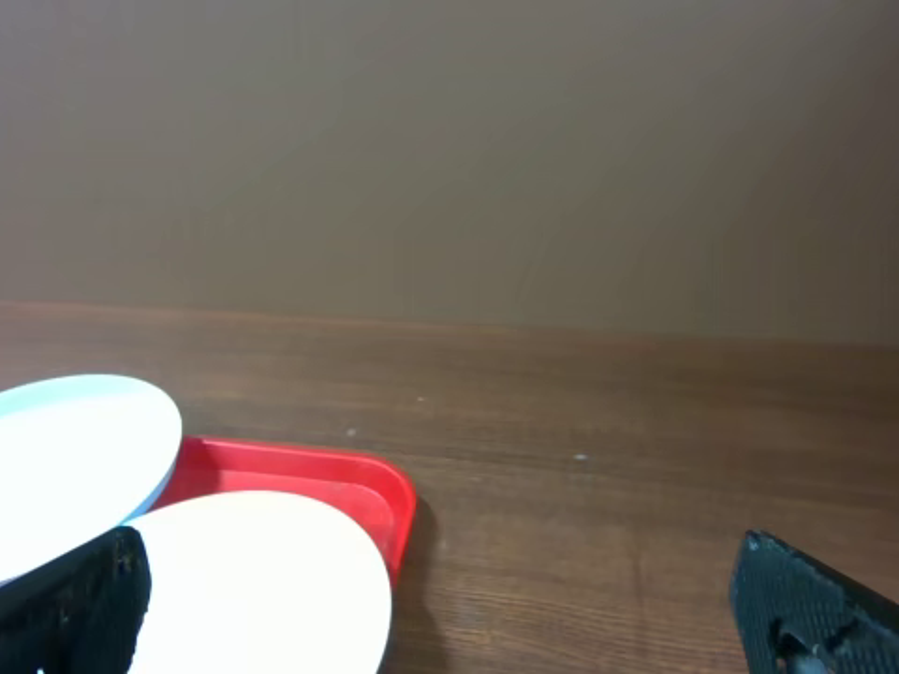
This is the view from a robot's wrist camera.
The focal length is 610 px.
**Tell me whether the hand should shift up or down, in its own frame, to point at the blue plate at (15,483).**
down

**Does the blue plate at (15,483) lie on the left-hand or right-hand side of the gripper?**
left

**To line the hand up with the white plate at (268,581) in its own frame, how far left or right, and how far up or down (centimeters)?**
left: 9.0 / down: 17.7

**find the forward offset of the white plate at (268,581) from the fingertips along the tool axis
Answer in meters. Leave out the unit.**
0.161

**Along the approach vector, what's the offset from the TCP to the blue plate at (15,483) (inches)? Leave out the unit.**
9.2

